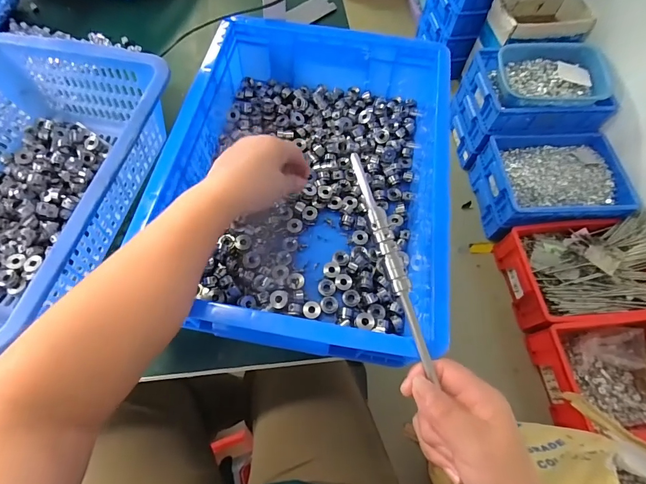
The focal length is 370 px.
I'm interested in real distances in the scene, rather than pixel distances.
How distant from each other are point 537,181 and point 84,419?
1.438m

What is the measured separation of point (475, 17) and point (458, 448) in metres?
1.703

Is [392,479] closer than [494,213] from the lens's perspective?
Yes

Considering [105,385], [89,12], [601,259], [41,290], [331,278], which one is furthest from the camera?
[601,259]

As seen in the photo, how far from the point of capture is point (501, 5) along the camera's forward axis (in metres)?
1.422

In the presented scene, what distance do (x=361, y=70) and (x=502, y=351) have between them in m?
1.062

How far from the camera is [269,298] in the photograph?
0.414 meters

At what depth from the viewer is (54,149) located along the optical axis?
0.475 m

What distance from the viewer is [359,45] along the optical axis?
19.77 inches

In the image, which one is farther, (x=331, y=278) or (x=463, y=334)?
(x=463, y=334)

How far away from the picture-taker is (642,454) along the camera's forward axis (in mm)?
547

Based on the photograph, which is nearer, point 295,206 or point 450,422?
point 450,422

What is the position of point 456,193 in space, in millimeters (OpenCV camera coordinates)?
(527, -193, 1501)

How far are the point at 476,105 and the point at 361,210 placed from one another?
1.187 m

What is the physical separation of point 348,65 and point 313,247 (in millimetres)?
280

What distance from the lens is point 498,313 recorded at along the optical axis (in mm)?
1266

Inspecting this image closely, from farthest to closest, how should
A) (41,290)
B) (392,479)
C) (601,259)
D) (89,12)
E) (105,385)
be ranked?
(601,259) > (89,12) > (392,479) > (41,290) > (105,385)

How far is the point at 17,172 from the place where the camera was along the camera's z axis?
45.2cm

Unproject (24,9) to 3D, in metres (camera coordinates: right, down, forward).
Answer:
(-0.532, -0.415, 0.625)

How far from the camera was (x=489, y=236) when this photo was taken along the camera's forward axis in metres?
1.393

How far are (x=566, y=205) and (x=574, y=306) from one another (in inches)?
14.74

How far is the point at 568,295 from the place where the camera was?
3.863 feet

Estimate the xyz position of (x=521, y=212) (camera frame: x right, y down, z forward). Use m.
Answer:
(0.645, -0.099, 1.245)
